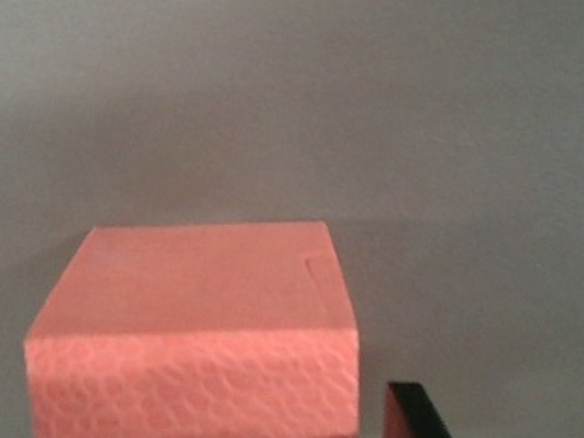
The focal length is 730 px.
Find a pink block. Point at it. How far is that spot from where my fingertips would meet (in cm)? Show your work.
Where the fingertips would meet: at (177, 419), depth ≈ 16.4 cm
Pink block: at (193, 350), depth ≈ 12.9 cm
Forward = object depth - fingertip depth = 12.9 - 16.4 = -3.5 cm
Right of the fingertips ≈ 0.5 cm
Down from the fingertips ≈ -2.6 cm
Total distance = √(forward² + right² + down²) = √((-3.5)² + 0.5² + (-2.6)²) = 4.4 cm
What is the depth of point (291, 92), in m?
0.174
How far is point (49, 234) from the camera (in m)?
0.185
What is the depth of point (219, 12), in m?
0.168
